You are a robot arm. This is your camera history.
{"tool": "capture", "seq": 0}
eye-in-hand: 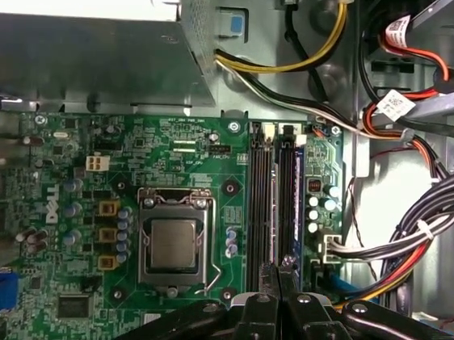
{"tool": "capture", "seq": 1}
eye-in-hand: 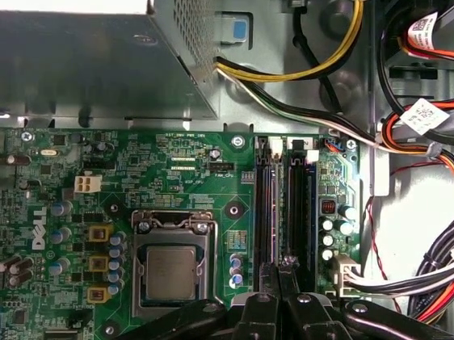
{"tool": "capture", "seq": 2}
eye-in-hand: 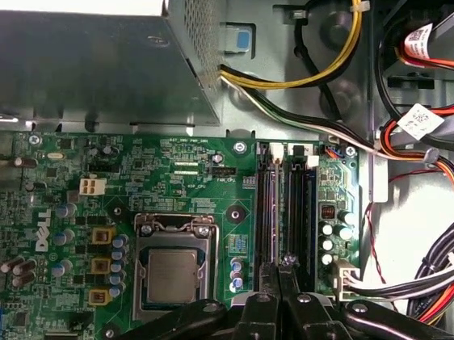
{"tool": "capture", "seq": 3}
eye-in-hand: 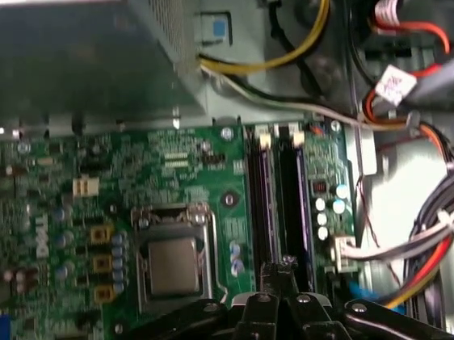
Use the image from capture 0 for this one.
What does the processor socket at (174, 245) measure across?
3.0 centimetres
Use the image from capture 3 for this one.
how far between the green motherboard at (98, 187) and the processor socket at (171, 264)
6.9 centimetres
